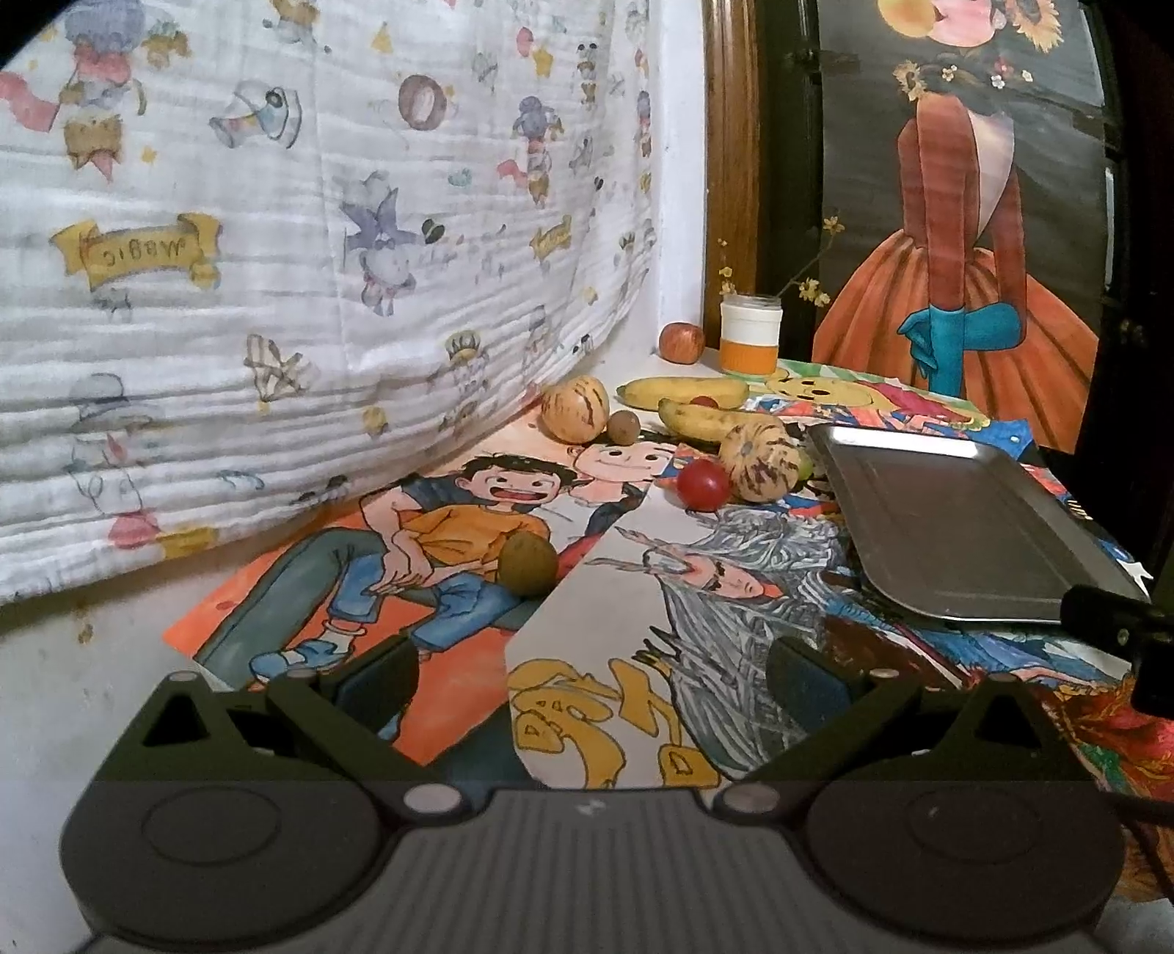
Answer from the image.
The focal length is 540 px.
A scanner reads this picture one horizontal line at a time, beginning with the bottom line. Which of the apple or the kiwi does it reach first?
The kiwi.
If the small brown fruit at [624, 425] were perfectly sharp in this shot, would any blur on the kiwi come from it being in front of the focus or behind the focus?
In front of the focus.
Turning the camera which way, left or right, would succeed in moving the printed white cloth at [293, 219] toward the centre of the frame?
Left.
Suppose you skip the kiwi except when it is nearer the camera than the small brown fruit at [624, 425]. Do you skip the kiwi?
No.
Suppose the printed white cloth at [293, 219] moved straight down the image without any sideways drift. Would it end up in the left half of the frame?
Yes.
